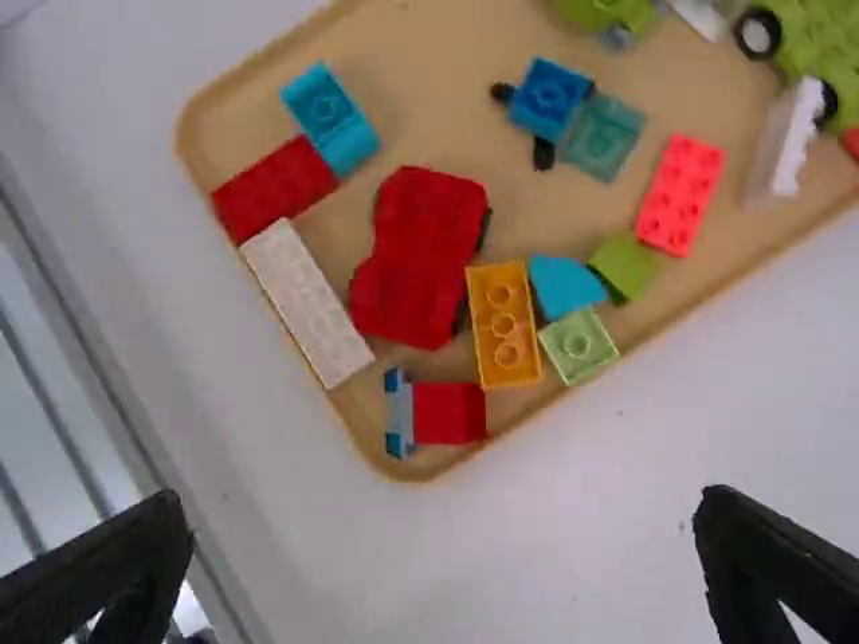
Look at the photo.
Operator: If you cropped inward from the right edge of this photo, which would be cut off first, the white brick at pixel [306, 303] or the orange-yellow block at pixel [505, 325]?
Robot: the orange-yellow block
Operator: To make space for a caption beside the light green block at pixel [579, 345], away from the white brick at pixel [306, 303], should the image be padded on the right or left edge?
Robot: right
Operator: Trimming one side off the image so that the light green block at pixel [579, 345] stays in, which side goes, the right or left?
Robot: left
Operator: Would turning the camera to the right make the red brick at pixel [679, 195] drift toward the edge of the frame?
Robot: no
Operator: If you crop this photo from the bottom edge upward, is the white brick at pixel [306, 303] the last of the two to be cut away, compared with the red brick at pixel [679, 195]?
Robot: no
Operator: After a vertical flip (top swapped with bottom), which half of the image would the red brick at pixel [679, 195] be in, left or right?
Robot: right
